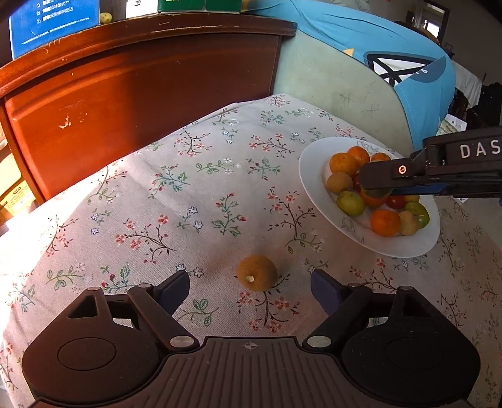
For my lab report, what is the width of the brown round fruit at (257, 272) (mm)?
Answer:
around 29 mm
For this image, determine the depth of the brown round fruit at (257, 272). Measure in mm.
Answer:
around 164 mm
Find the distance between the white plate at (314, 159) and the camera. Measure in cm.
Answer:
around 27.6 cm
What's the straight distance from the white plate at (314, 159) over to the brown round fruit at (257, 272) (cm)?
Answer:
around 17.4 cm
